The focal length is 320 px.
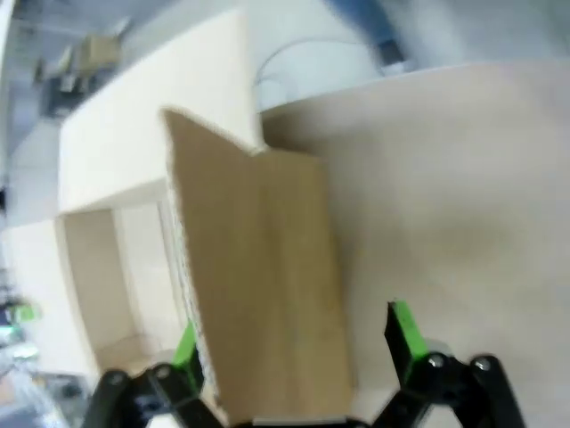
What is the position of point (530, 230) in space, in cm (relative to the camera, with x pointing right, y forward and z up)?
(20.4, 21.7, -0.7)

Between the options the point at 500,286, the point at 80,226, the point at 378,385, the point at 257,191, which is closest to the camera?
the point at 257,191

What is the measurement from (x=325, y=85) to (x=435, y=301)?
1058 millimetres

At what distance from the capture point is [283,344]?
0.172m

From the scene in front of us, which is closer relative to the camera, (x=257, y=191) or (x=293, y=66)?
(x=257, y=191)

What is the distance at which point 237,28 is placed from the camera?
0.743ft

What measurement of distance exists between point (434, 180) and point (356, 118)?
8.9 cm

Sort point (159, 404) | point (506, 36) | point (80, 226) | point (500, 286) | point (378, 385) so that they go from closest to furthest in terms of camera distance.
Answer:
1. point (159, 404)
2. point (500, 286)
3. point (378, 385)
4. point (80, 226)
5. point (506, 36)

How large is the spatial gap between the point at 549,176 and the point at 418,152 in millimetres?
120

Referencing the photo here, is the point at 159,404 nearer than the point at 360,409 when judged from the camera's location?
Yes

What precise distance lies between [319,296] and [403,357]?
0.149m

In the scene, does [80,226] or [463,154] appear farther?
[80,226]

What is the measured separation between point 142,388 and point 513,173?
28.6cm

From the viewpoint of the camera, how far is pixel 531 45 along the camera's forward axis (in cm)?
72.3

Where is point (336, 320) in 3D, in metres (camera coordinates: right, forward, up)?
(0.044, 0.282, -0.089)

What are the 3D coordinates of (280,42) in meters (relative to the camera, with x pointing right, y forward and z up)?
(-0.028, 1.195, 0.747)

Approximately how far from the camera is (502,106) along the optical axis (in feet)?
0.708

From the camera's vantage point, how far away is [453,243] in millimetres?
252

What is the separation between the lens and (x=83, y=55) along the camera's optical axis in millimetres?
1526

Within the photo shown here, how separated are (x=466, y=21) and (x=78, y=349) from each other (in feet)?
4.414

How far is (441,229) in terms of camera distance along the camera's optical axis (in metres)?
0.255

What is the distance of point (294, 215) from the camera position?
233mm

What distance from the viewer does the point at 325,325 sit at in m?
0.258
